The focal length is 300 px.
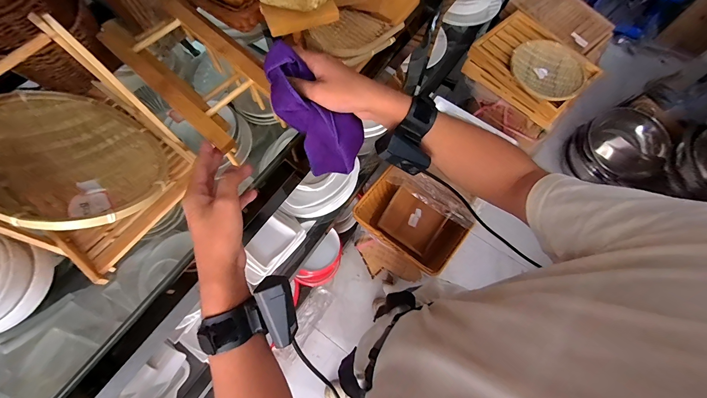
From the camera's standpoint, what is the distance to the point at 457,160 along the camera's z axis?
0.387 metres

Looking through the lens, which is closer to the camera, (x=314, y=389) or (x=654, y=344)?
(x=654, y=344)

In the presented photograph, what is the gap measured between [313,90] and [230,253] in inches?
8.07

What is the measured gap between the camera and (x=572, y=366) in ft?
0.656

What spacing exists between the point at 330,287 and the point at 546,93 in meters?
1.120

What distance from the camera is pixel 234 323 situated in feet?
0.958

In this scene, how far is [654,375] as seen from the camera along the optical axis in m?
0.167

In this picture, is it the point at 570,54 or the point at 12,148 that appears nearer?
the point at 12,148

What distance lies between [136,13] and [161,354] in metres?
0.717

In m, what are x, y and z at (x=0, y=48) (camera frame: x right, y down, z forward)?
(-0.489, -0.208, 0.416)

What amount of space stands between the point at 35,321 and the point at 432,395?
90.5cm

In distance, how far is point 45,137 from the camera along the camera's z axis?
0.369 metres

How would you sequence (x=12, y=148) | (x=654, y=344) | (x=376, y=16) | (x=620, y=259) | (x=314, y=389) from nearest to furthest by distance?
(x=654, y=344) < (x=620, y=259) < (x=12, y=148) < (x=376, y=16) < (x=314, y=389)

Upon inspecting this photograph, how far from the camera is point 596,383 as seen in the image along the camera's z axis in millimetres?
182

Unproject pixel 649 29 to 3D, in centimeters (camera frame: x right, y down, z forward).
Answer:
(183.5, -104.8, 186.1)

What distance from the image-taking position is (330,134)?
0.387 meters

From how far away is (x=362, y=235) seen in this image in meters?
1.212

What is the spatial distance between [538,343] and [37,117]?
59.4 cm

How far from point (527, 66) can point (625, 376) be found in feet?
3.581

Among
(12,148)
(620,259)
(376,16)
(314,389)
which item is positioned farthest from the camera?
(314,389)

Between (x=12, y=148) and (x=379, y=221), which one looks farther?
(x=379, y=221)

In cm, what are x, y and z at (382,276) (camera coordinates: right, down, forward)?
(13.7, 36.4, 140.7)

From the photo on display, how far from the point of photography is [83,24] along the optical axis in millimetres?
455
